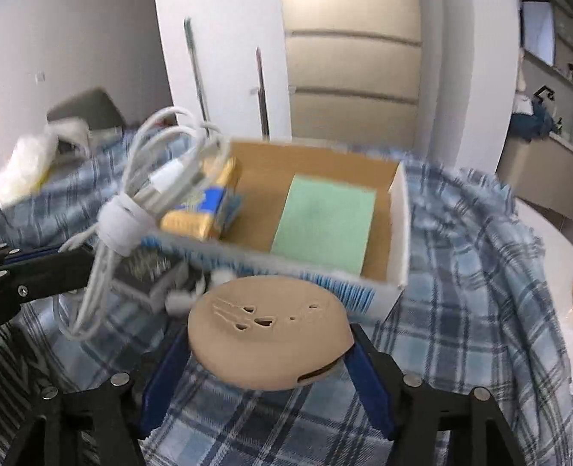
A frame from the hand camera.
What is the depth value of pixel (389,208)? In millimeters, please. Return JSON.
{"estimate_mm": 273}
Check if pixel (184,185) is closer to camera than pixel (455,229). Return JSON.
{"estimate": true}
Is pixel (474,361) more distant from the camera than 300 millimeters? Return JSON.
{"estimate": false}
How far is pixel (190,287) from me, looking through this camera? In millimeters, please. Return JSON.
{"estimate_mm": 195}
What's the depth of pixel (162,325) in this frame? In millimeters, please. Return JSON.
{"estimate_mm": 168}
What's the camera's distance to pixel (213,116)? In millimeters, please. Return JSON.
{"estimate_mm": 1622}
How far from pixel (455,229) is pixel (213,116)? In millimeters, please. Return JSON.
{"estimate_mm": 1722}
